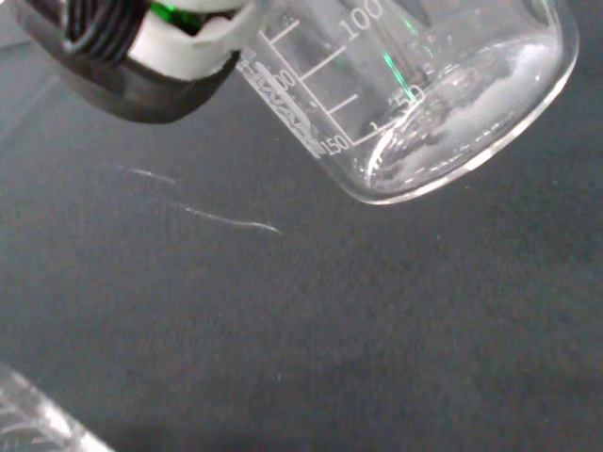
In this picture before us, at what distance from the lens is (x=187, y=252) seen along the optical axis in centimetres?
26.0

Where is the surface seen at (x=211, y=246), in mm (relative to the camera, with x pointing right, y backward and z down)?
(-42, -258, 9)

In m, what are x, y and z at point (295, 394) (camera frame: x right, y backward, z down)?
(-0.003, -0.191, 0.055)

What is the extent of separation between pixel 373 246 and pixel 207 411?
0.087 m

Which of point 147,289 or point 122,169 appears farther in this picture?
point 122,169

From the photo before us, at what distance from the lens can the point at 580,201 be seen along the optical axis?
0.211 meters

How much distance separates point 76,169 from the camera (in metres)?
0.348

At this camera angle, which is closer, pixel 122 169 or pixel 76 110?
pixel 122 169

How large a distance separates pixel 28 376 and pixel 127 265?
61 mm

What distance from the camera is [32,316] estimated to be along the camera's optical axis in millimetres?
262

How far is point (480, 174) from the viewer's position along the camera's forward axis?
237mm

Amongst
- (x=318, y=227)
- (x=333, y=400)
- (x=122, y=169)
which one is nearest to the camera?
(x=333, y=400)

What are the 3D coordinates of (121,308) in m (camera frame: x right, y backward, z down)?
(-0.078, -0.248, 0.035)

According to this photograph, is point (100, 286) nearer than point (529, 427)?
No

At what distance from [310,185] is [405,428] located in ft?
0.418

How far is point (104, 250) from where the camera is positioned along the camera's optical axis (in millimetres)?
281

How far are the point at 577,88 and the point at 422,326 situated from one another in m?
0.140

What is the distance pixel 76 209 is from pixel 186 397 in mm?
155

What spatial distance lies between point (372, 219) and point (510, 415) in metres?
0.098

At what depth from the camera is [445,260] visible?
21.1 cm

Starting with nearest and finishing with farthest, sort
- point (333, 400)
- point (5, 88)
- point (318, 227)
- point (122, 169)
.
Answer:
point (333, 400), point (318, 227), point (122, 169), point (5, 88)

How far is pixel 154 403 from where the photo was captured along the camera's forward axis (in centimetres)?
20.6

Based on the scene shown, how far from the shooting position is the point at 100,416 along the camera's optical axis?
0.210 metres
